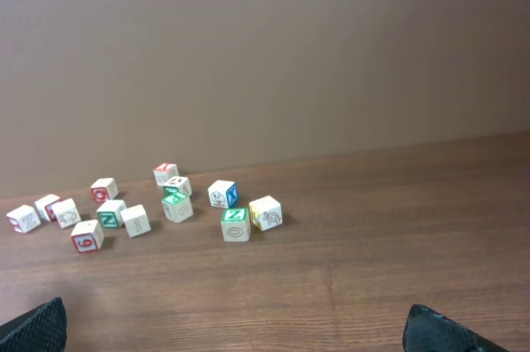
1. If we only count the gripper's forward direction, how far is the green-faced cube at column 235, row 222 from the fingertips in millimetres?
299 mm
2. How far is the fingertip position from the baseball cube at column 134, row 215 in millimetres?
401 mm
